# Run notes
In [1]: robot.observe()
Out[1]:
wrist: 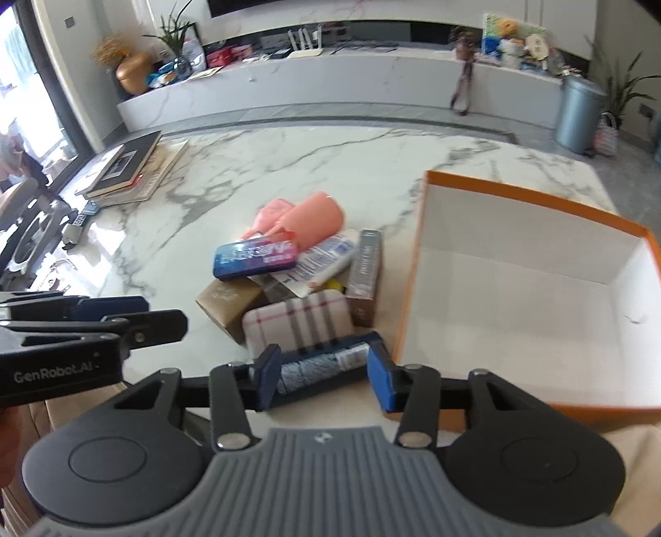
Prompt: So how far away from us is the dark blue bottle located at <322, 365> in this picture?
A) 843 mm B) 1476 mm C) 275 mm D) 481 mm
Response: C)

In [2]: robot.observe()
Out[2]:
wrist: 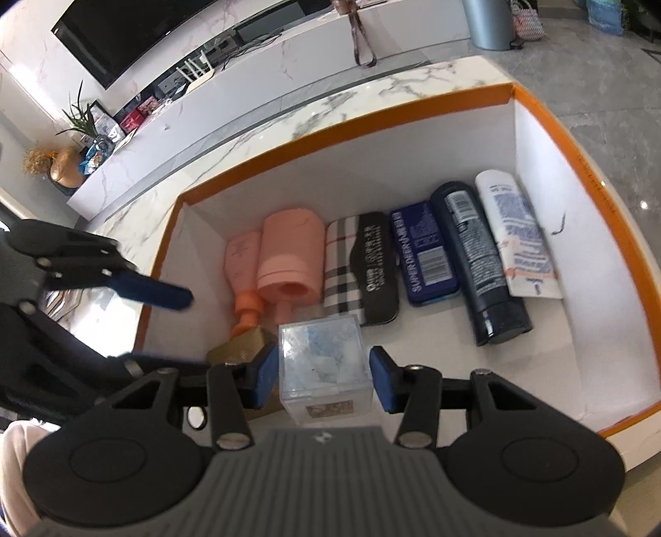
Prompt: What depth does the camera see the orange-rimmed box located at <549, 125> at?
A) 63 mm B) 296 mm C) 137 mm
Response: C)

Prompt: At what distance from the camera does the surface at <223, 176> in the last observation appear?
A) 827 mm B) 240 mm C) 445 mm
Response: B)

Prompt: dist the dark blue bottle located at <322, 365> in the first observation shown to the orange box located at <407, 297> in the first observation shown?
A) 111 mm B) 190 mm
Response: A)

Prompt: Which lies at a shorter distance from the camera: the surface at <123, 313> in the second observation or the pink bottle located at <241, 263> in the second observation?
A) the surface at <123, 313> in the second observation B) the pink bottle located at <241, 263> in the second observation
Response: B)

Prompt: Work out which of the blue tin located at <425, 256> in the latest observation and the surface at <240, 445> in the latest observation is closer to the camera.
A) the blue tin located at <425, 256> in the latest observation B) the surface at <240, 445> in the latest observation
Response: B)

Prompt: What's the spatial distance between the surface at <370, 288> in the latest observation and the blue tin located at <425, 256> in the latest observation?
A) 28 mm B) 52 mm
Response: B)

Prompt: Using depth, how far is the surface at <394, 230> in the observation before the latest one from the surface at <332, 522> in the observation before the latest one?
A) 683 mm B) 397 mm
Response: B)

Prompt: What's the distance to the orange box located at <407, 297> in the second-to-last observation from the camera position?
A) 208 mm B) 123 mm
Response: A)

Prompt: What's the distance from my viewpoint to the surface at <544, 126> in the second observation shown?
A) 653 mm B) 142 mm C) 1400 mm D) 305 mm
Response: B)

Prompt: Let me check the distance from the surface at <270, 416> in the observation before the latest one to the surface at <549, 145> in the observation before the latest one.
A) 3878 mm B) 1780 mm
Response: B)

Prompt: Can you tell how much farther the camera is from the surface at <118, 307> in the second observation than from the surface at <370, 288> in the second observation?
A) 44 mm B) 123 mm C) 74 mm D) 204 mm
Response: D)

